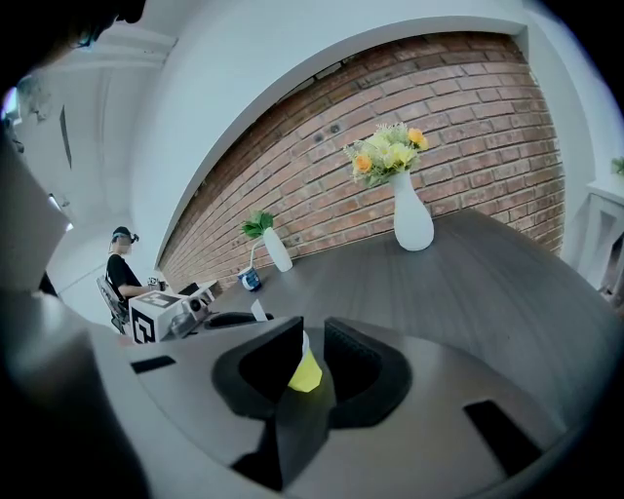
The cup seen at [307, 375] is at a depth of 14.5 cm.
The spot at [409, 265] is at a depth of 31.2 cm.
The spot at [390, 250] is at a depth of 41.3 cm.
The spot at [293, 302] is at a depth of 39.3 cm.
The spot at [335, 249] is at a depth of 63.8 cm.
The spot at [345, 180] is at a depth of 53.6 cm.
